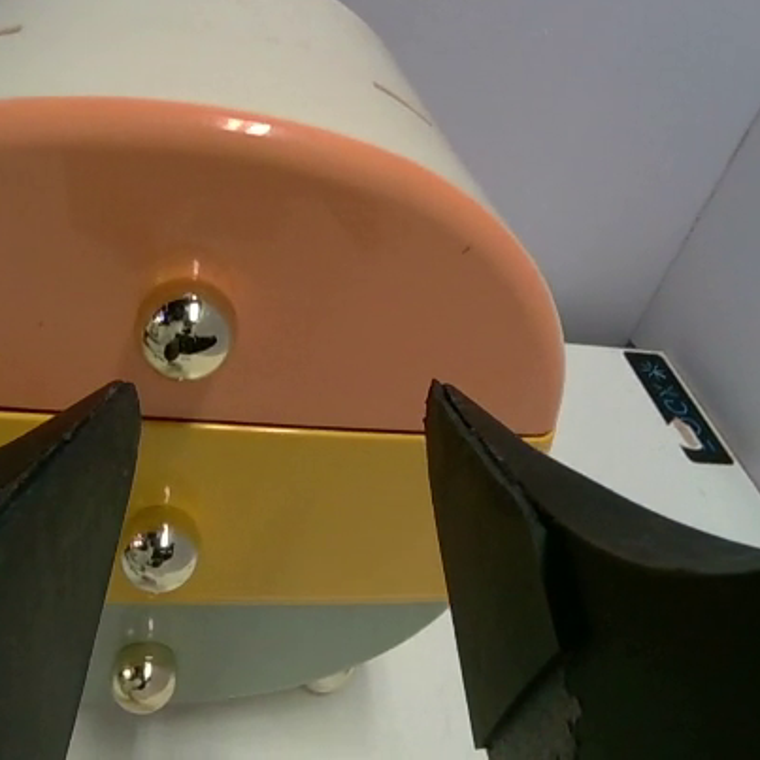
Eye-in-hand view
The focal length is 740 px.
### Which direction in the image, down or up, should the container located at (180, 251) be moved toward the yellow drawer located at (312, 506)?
down

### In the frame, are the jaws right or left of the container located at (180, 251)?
right

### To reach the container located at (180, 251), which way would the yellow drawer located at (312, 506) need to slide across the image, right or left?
left

